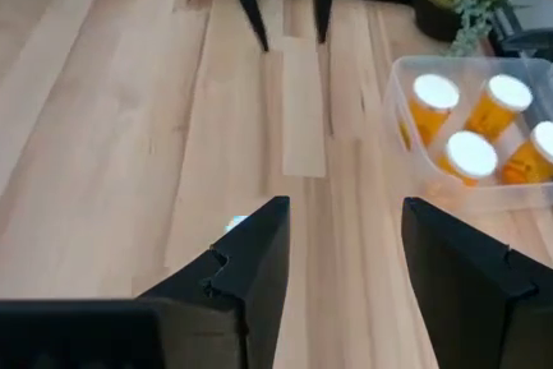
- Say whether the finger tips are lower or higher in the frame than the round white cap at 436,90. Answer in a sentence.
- In the frame, the finger tips appear lower than the round white cap at 436,90.
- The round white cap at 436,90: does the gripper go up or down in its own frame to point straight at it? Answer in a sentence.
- In the tool frame, pointing straight at the round white cap at 436,90 requires the gripper to move down.
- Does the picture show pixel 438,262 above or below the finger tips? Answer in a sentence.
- In the picture, pixel 438,262 is below the finger tips.
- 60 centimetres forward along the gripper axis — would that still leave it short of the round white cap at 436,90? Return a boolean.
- False
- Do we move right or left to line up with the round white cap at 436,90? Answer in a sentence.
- With the gripper as reference, the round white cap at 436,90 sits to the right.
